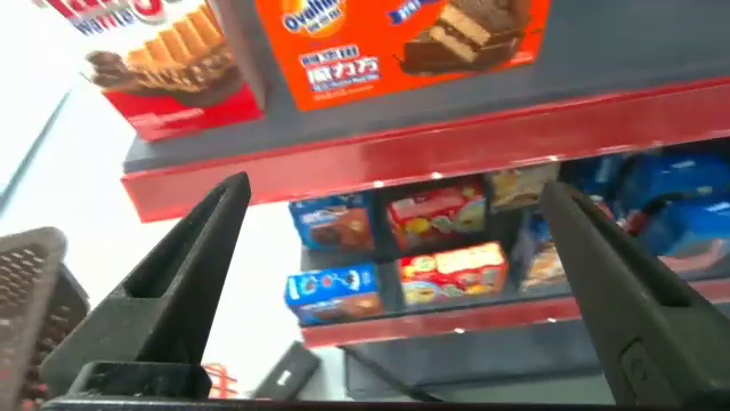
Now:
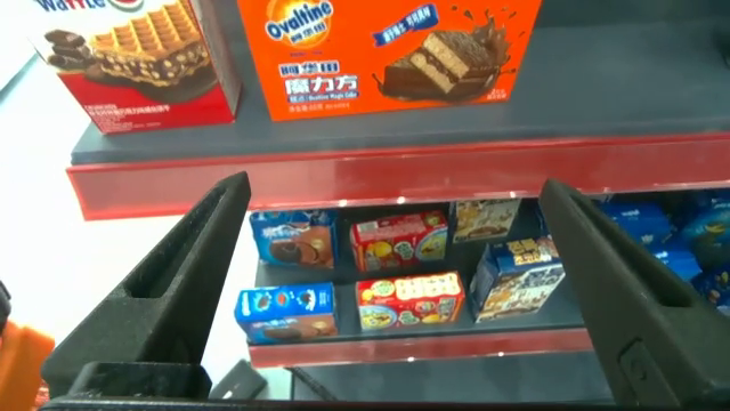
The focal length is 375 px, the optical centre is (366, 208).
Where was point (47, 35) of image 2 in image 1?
[87, 58]
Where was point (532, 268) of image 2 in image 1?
hidden
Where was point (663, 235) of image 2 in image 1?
[723, 185]
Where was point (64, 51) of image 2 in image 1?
[104, 70]
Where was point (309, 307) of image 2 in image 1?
[354, 287]
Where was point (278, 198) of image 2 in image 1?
[312, 185]
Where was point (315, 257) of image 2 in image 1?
[354, 239]
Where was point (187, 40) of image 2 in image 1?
[212, 45]
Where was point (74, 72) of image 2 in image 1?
[115, 88]
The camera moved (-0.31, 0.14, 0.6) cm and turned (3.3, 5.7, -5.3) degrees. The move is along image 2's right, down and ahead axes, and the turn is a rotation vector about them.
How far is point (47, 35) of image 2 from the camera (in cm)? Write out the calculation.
In image 1: (87, 58)
Lens distortion: small
Without the rotation = (87, 58) rotated by (-3.3, -5.7, 5.3) degrees = (48, 43)
Parallax in y = 43 - 35 = 8 px, too small to triangulate
Depth by eye ~ 20.8 cm
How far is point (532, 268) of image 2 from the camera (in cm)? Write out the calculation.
In image 1: hidden, so can't triangulate
Depth by eye ~ 49.1 cm
